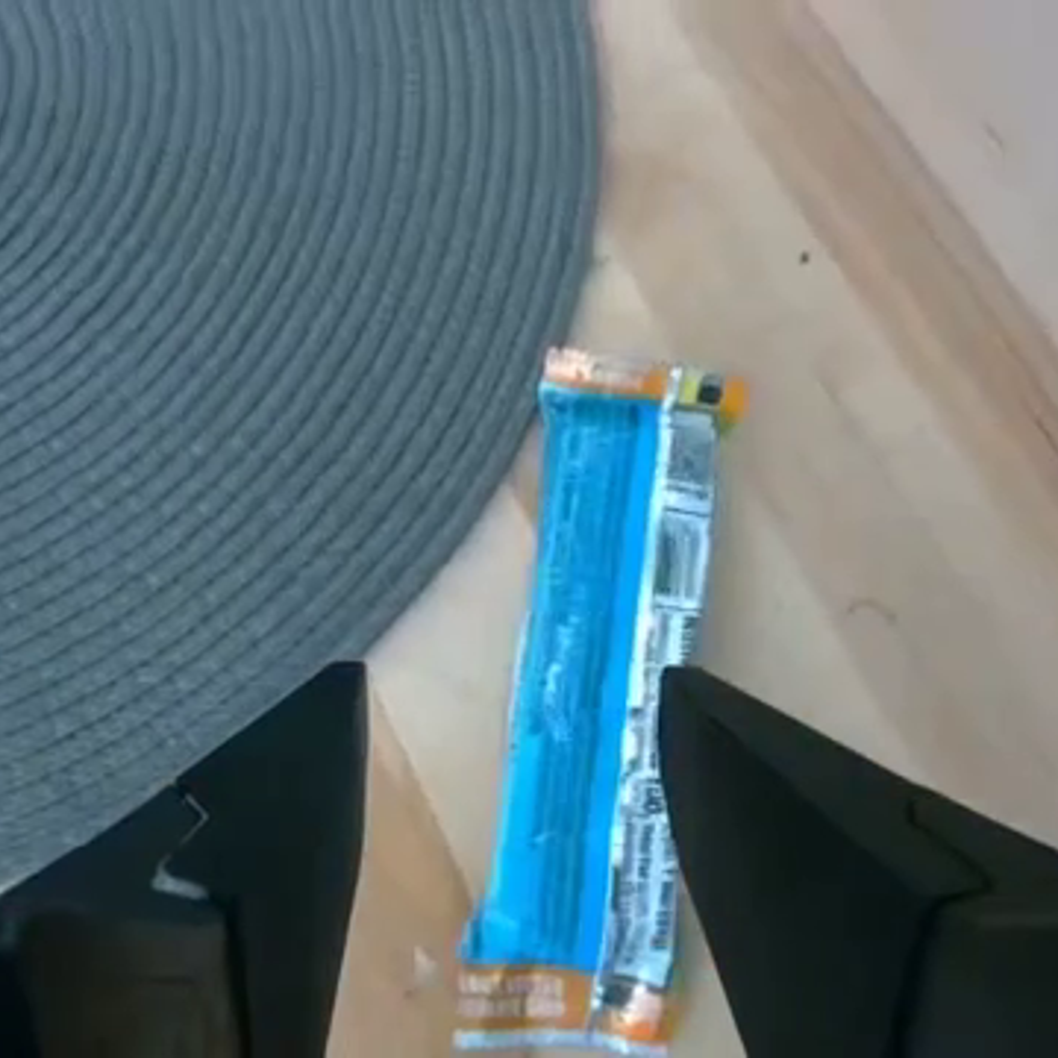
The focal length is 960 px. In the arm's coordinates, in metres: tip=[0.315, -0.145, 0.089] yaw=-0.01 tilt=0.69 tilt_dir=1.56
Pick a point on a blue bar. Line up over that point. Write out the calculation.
Blue bar: at (598, 706)
Where the gripper would land: (481, 775)
Gap right in the image ≈ 0.021 m
Gap up in the image ≈ 0.011 m
Image right, in the arm's axes = (cos(yaw), sin(yaw)) = (cos(-0.01), sin(-0.01)) = (1.000, -0.010)
Image up, in the arm's axes = (-sin(yaw), cos(yaw)) = (0.010, 1.000)
Move = gap right · image right + gap up · image up = 0.021 · (1.000, -0.010) + 0.011 · (0.010, 1.000) = (0.021, 0.011) m
Target = tip + move = (0.315, -0.145) + (0.021, 0.011) = (0.336, -0.134) m
Length of the move = √(0.021² + 0.011²) = 0.024 m
Lined up to begin with (within 0.02 m)? 0.024 ≥ 0.02, so no
